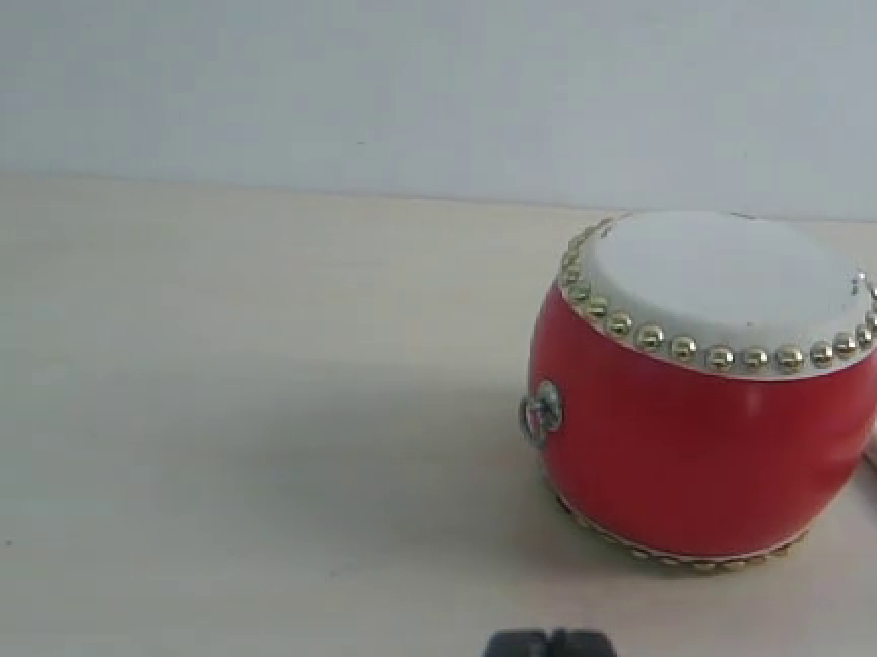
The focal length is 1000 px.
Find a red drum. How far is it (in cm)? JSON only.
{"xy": [699, 410], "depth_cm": 34.4}
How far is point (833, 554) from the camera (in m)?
0.42
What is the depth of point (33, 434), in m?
0.43
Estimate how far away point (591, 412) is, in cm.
36.4
